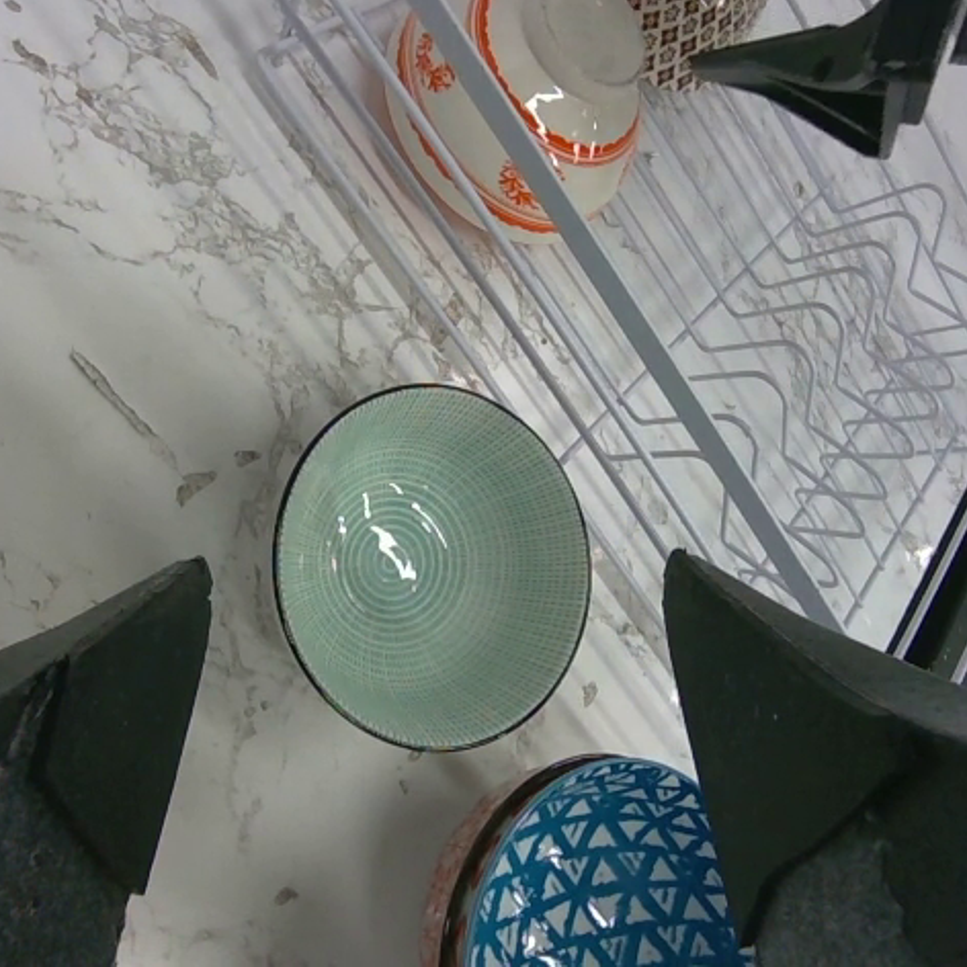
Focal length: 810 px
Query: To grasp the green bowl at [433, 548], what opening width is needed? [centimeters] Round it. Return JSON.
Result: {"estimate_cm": 10}
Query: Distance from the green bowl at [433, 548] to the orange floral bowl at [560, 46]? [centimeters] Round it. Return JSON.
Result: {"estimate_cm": 19}
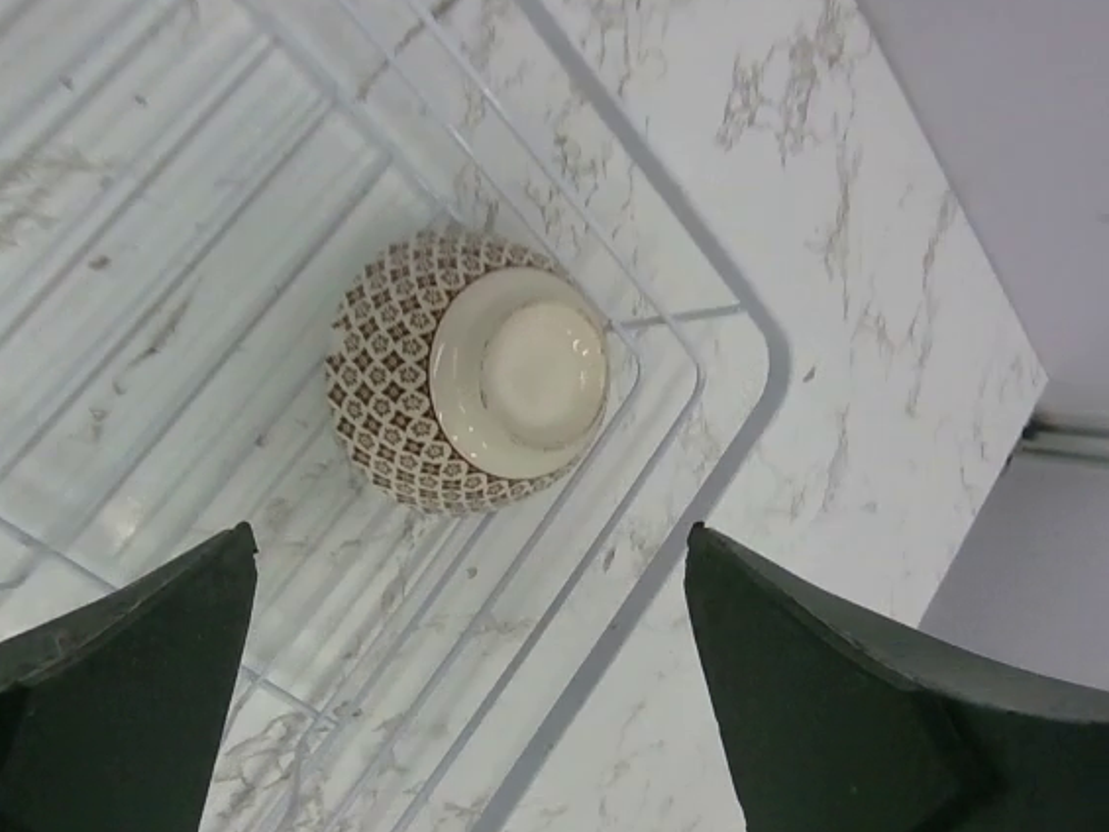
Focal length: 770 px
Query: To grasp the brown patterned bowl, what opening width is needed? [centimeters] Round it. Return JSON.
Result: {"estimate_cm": 10}
